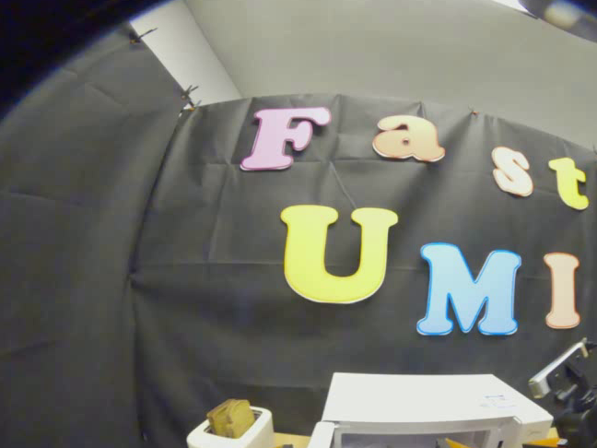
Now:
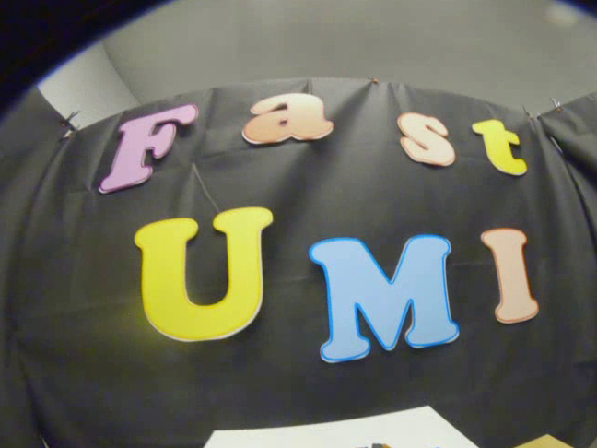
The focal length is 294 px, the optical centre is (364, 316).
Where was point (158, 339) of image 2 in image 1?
[286, 297]
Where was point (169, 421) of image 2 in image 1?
[284, 364]
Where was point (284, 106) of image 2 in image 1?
[405, 126]
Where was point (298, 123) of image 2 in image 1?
[417, 145]
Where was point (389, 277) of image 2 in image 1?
[474, 278]
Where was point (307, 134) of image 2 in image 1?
[424, 156]
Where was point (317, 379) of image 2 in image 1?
[407, 346]
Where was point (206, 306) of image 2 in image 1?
[339, 277]
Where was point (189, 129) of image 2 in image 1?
[323, 130]
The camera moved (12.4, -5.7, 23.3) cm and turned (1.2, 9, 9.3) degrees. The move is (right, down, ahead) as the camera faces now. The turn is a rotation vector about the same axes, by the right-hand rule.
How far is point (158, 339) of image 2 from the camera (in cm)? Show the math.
In image 1: (286, 297)
Lens distortion: too large to triangulate
Depth ≈ 53.4 cm
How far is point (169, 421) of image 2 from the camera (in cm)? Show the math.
In image 1: (284, 364)
Lens distortion: too large to triangulate
Depth ≈ 52.7 cm
